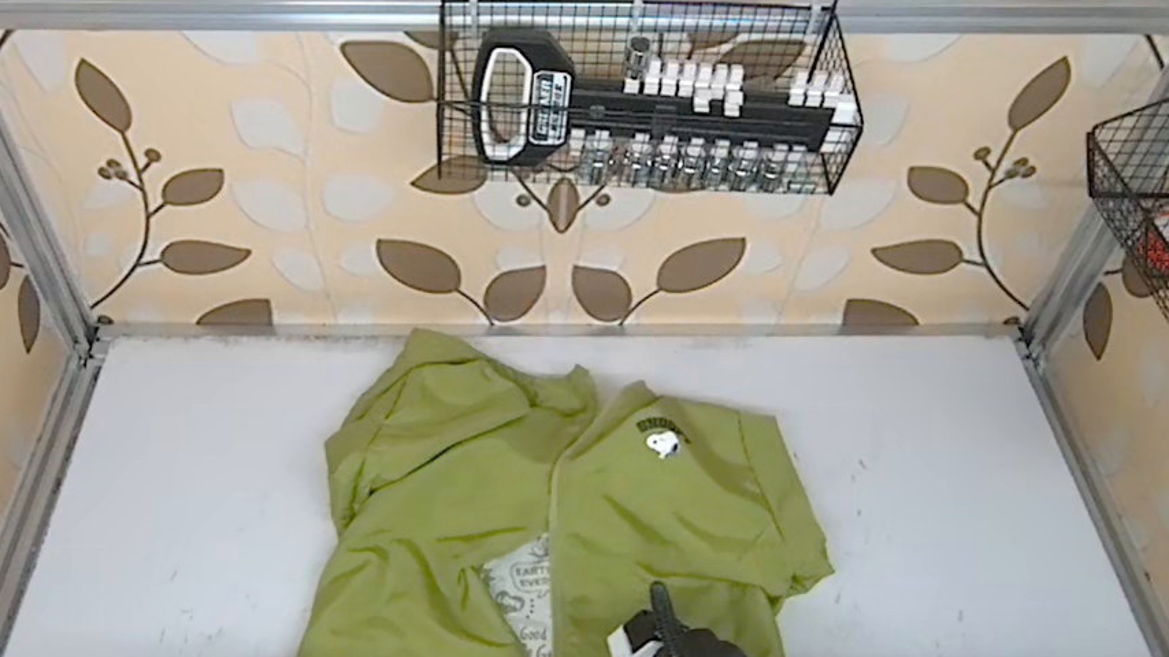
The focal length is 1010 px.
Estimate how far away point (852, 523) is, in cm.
105.9
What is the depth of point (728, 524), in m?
0.979
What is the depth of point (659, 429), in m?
0.986
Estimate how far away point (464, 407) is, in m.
1.083
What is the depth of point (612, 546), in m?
0.998
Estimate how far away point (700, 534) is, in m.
0.975
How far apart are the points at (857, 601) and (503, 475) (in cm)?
37.5
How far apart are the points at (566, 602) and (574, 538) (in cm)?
6.4
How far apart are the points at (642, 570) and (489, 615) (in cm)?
16.3
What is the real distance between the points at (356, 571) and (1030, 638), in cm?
65.3
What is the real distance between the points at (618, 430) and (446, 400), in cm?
20.2
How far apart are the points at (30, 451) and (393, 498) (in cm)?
48.0
